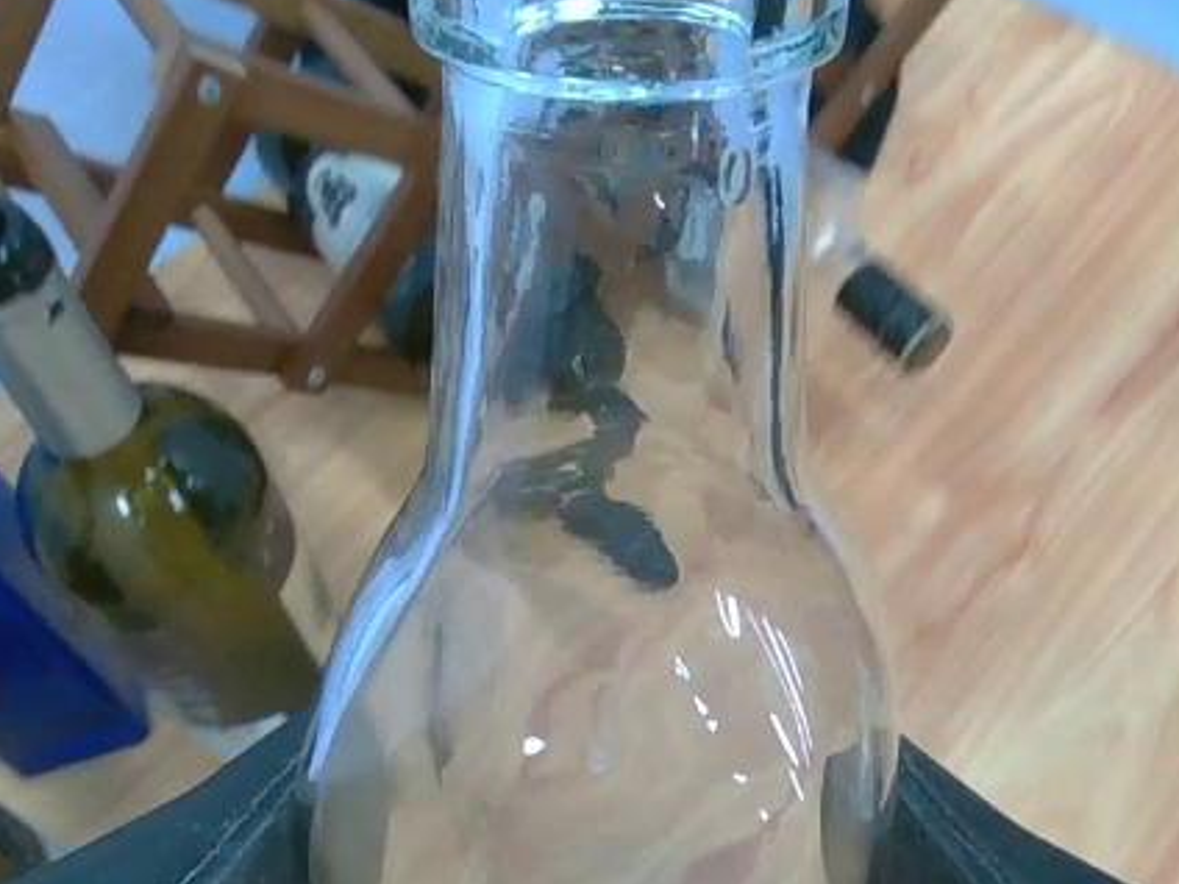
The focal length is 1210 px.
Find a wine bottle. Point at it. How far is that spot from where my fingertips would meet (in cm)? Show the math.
Where the fingertips would meet: at (613, 740), depth ≈ 14.9 cm
Wine bottle: at (159, 524), depth ≈ 34.5 cm
Forward = object depth - fingertip depth = 34.5 - 14.9 = 19.6 cm
Right of the fingertips ≈ -13.1 cm
Down from the fingertips ≈ -3.8 cm
Distance = √(forward² + right² + down²) = √(19.6² + (-13.1)² + (-3.8)²) = 23.9 cm
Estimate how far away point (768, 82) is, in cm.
9.2
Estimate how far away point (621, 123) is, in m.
0.09
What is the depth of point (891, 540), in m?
0.56
